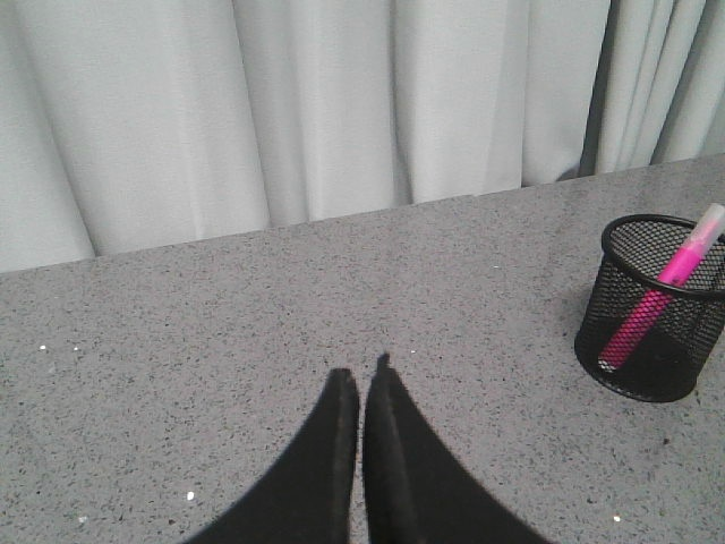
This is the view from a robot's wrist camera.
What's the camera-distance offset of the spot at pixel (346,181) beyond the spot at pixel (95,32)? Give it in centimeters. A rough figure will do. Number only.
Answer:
13
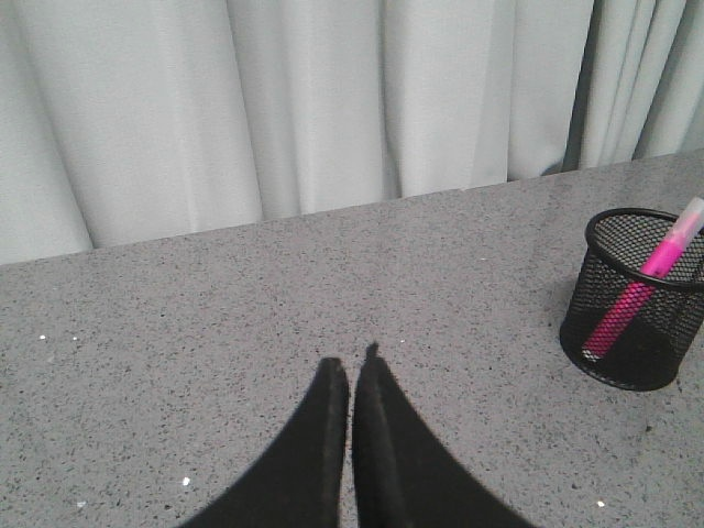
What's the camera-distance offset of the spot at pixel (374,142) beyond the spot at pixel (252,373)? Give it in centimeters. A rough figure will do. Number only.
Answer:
16
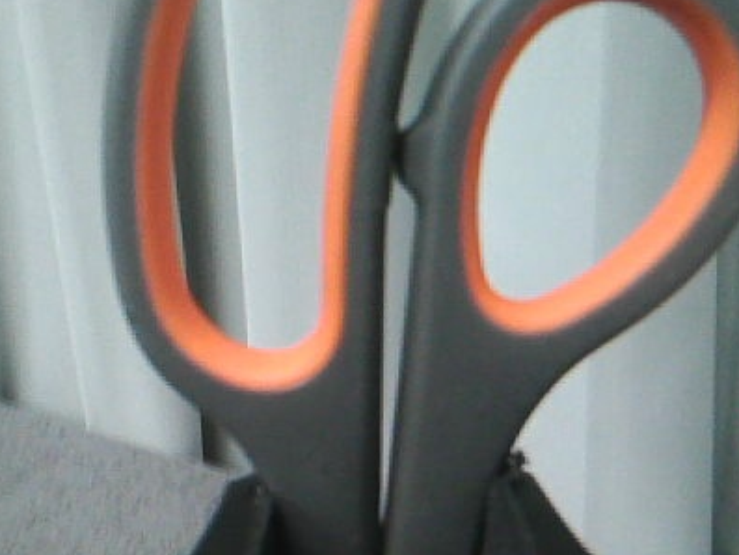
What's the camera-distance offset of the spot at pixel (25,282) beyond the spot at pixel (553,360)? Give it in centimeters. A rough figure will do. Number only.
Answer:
47
